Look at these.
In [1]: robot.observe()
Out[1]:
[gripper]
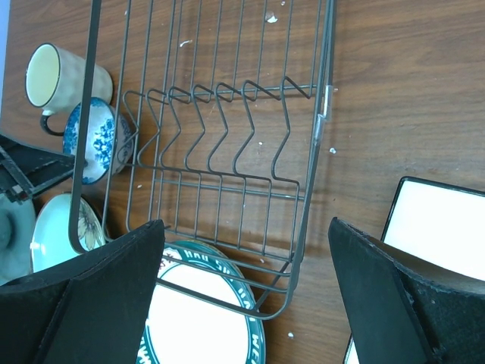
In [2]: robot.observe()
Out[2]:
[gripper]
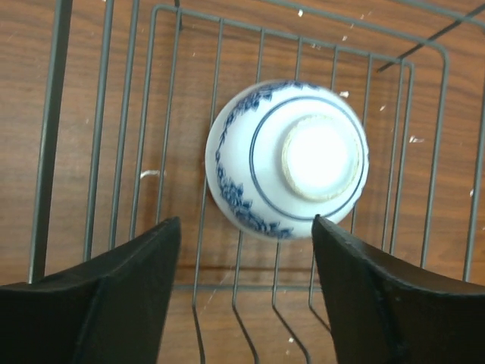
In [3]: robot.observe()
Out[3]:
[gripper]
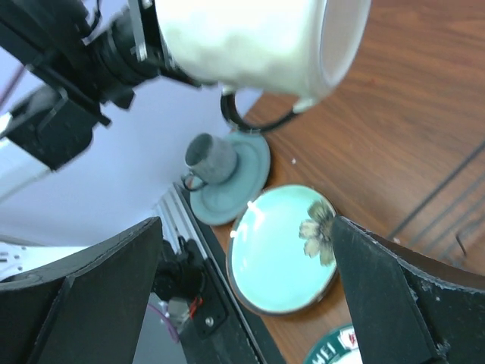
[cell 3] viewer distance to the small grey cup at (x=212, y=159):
23.2 in
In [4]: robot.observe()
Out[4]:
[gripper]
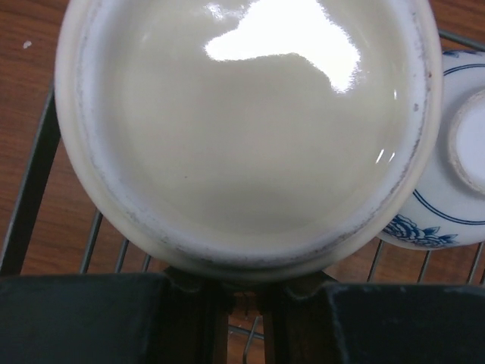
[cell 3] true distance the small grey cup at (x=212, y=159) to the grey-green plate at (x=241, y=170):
2.8 in
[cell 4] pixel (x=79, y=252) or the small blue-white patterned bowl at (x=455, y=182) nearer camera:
the small blue-white patterned bowl at (x=455, y=182)
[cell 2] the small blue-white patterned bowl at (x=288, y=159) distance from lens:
6.4 in
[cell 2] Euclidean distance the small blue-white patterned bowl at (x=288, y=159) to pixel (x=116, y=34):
6.3 in
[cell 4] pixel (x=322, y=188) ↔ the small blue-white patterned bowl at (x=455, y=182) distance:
3.5 in
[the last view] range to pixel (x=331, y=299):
1.3 in
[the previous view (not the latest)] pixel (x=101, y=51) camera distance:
10.1 in
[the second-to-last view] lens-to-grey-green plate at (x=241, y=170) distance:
24.8 in
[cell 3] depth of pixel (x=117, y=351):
3.9 in
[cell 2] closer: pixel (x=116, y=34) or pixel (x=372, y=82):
pixel (x=116, y=34)
